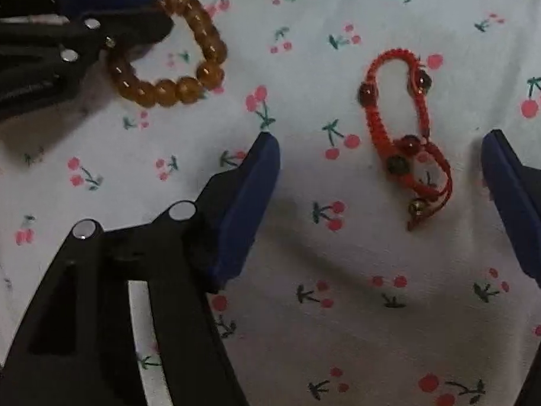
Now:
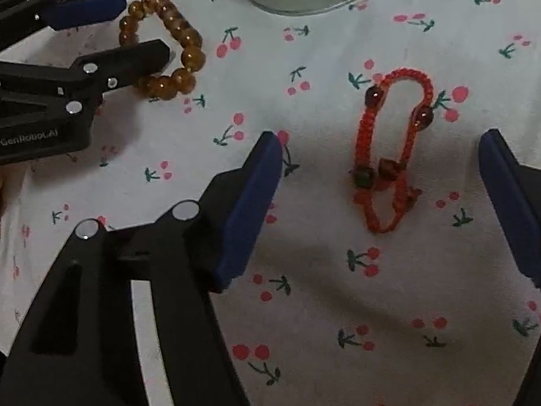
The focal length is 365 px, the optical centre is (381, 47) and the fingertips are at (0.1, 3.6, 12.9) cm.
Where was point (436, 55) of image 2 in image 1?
[414, 25]
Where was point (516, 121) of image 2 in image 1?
[486, 89]
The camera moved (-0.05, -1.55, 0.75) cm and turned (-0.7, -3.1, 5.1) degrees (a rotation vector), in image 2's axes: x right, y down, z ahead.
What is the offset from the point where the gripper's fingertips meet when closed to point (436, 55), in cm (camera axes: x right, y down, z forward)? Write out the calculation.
In image 1: (414, 25)
Lens distortion: small
Without the rotation = (414, 25) rotated by (0.7, 3.1, -5.1) degrees = (432, 17)
Disparity in y = 17 - 55 = -38 px
Pixels from centre = 17 - 47 = -30 px
Depth = (focal length * move down - pixels from centre * move ahead) / disparity = (365 * (-1.55) - (-30) * 0.75) / (-38) = (-565.75 - (-22.5)) / (-38) = -543.25 / (-38) = 14.3 cm
Right of the camera = (x - centre x) * depth / focal length = (436 - 381) * 14.3 / 365 = 2.2 cm
Down from the camera = (y - centre y) * depth / focal length = (55 - 47) * 14.3 / 365 = 0.3 cm
Offset = (right, down, depth) - fingertips = (2.2, 0.3, 14.3) - (0.1, 3.6, 12.9) = (2.1, -3.3, 1.4) cm
If I closed now, would that point be between the fingertips? no
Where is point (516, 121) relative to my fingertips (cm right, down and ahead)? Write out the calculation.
In image 1: (486, 89)
Lens distortion: too large to triangulate
Estimated depth: about 12.2 cm
Right of the camera: about 4.8 cm
Down from the camera: about 2.6 cm
Offset = (right, down, depth) - fingertips = (4.8, 2.6, 12.2) - (0.1, 3.6, 12.9) = (4.7, -1.0, -0.7) cm
If I closed now, would that point be between the fingertips? maybe
